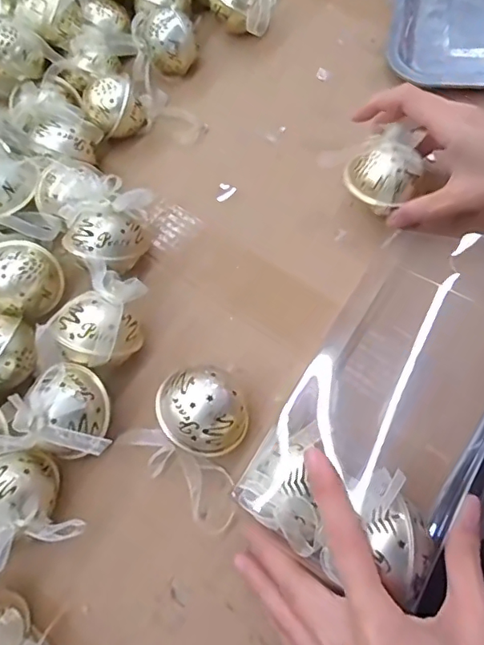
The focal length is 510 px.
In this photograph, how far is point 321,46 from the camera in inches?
18.62

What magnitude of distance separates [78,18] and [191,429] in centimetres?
39.2

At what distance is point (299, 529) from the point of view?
0.291 m

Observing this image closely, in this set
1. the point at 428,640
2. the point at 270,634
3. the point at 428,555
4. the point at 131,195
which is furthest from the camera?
the point at 131,195

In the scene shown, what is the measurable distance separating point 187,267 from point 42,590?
23.3 centimetres

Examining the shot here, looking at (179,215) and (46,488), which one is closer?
(46,488)

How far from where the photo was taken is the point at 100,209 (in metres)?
0.391

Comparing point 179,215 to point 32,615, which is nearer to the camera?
point 32,615

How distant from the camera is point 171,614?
1.103 feet

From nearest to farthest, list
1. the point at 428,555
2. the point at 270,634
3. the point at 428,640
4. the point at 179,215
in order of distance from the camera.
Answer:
the point at 428,640 < the point at 428,555 < the point at 270,634 < the point at 179,215

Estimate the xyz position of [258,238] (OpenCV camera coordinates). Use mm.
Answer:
(14, -70, 415)

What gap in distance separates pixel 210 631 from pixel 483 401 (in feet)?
0.710

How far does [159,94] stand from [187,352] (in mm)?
258

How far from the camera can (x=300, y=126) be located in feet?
1.439

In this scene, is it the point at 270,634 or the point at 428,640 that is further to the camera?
the point at 270,634

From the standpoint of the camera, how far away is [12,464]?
346 millimetres

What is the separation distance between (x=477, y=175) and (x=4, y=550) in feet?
1.183

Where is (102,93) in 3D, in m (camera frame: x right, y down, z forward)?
(-0.120, -0.200, 0.441)

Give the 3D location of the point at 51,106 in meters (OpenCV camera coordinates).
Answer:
(-0.164, -0.189, 0.449)

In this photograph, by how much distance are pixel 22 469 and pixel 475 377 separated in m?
0.294

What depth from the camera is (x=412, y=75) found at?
1.338 ft

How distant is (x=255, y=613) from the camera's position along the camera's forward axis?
1.059 ft

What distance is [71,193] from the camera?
1.325 ft
